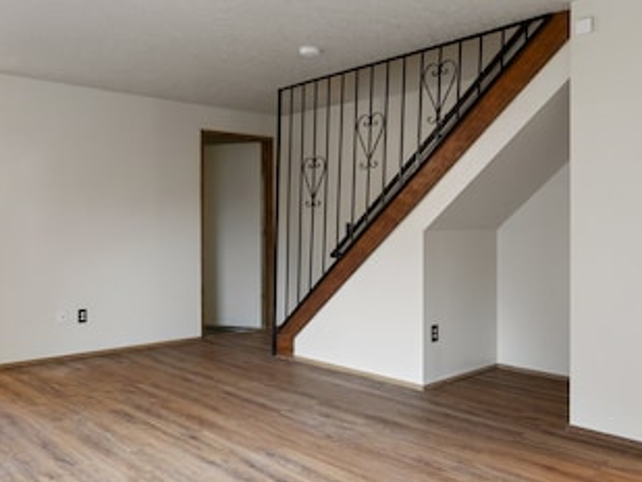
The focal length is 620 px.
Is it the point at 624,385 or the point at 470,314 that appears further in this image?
the point at 470,314

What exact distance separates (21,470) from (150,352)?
2.64m

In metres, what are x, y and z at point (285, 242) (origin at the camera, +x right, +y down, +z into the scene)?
(-0.38, 0.01, 6.76)

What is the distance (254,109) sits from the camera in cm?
639

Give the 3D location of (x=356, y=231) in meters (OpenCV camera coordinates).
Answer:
(0.27, -0.07, 4.79)

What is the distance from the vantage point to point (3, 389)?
14.1 ft

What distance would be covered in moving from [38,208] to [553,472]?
14.0 feet

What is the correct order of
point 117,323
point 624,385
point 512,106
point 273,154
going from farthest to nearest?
point 273,154 > point 117,323 > point 512,106 > point 624,385

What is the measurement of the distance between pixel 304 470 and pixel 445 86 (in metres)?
3.43

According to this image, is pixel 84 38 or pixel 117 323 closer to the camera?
pixel 84 38

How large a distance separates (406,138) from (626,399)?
3.10 metres

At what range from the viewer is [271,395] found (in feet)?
13.5

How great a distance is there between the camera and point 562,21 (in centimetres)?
341

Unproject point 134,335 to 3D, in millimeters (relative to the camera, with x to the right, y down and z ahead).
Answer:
(-1678, 849, 5616)

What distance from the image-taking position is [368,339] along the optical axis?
15.1 feet

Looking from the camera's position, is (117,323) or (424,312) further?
(117,323)

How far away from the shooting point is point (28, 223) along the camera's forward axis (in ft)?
16.5

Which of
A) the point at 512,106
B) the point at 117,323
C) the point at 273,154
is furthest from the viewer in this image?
the point at 273,154

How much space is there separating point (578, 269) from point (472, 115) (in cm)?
115

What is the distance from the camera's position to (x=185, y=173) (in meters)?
5.97

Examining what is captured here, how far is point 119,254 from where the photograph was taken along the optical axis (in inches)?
218

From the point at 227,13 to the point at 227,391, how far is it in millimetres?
2410

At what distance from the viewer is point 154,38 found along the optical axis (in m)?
3.95
